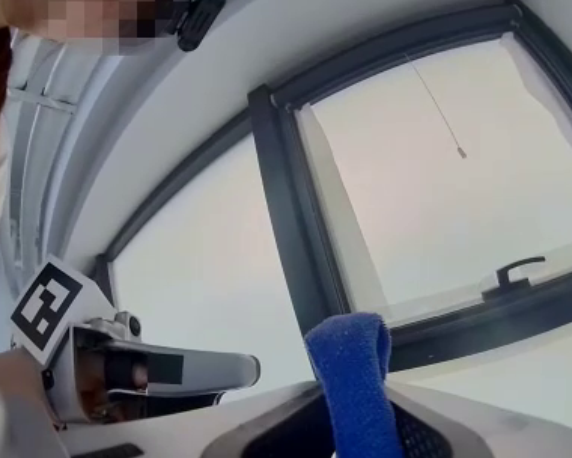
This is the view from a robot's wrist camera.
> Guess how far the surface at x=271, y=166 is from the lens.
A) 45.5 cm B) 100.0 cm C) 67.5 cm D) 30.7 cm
C
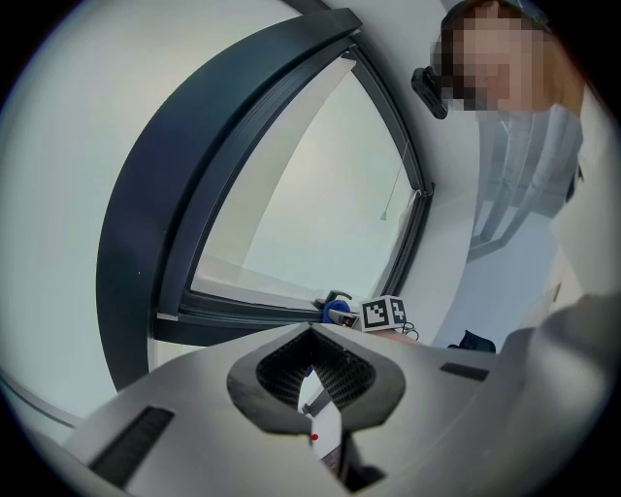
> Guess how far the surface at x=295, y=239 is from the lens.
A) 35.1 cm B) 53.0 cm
A
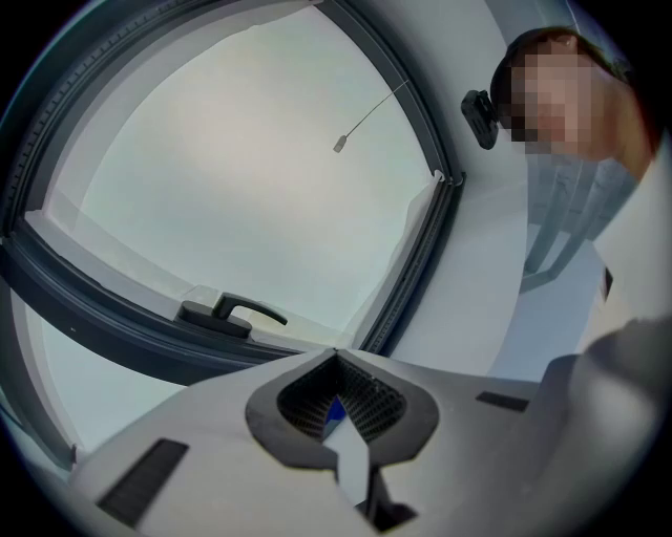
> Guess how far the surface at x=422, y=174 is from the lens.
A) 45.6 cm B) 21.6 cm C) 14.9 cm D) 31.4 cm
A
